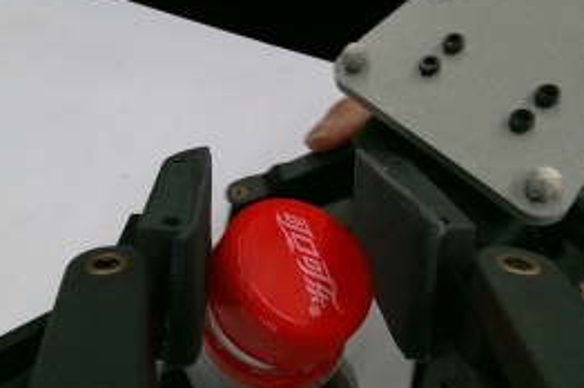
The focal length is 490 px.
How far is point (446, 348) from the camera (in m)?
0.08
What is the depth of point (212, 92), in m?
0.44
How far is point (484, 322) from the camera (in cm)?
6.9
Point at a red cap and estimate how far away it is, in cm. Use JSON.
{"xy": [290, 295], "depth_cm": 8.7}
